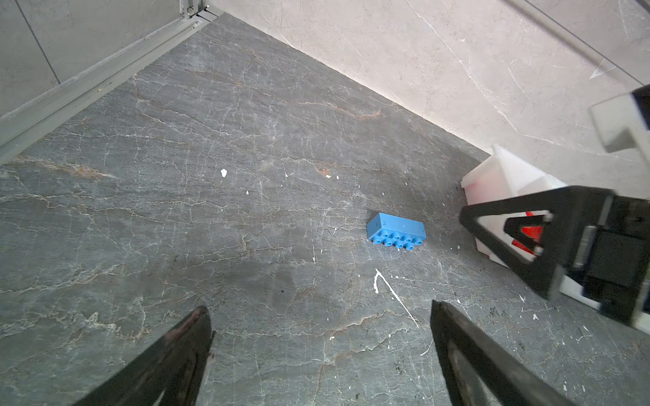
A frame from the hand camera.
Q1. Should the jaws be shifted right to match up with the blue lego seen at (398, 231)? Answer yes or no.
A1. Yes

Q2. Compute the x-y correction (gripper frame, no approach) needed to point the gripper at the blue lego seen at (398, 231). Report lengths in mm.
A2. 87 mm to the right, 69 mm down

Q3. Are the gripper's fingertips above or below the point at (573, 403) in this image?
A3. Above

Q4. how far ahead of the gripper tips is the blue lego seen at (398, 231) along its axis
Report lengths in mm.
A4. 154 mm

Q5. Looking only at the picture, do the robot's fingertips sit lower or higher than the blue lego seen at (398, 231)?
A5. Lower

